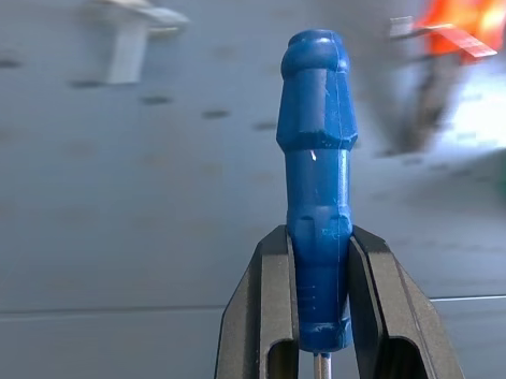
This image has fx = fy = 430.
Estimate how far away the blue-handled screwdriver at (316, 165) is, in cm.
11.8
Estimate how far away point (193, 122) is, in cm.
16.4
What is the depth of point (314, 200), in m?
0.115
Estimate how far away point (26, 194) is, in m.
0.141
